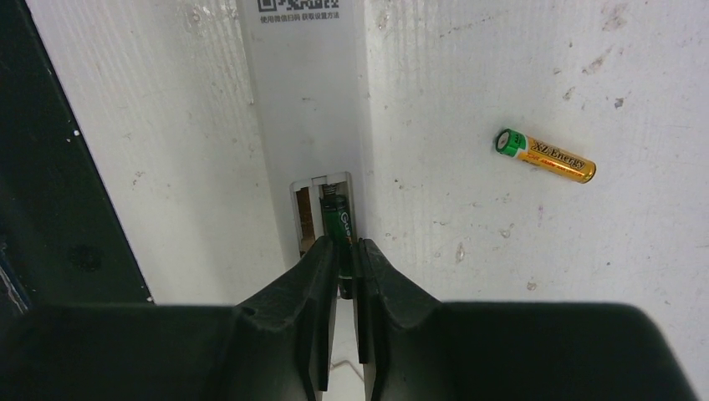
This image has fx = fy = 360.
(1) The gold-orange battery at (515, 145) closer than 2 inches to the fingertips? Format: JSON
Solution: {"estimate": false}
